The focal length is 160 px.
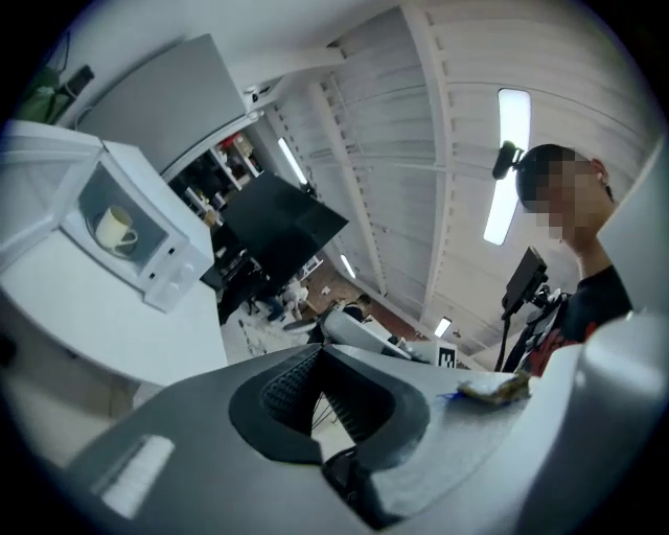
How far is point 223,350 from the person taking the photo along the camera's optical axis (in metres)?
0.494

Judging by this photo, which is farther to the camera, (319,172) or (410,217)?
(319,172)

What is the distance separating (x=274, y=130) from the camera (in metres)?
2.699

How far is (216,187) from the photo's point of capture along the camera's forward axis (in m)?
2.196

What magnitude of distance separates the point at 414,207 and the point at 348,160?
1.284m

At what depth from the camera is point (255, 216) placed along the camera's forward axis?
1300mm

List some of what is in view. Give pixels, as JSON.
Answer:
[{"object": "microwave", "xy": [168, 275]}, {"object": "cup", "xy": [116, 226]}]

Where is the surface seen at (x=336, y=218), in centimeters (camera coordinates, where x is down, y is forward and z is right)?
(-36.4, 118.7, -0.3)

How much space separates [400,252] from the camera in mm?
3123

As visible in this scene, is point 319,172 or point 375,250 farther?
point 375,250

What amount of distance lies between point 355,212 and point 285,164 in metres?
2.267

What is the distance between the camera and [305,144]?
2758 mm

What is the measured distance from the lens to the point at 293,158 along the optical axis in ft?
8.569

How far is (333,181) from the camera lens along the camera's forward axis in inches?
121.12

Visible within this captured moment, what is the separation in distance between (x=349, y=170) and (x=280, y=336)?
11.389 feet

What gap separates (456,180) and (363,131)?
1.327m

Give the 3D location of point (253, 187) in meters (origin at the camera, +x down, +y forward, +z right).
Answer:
(-0.841, 1.470, -0.888)

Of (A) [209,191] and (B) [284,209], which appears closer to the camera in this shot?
(B) [284,209]
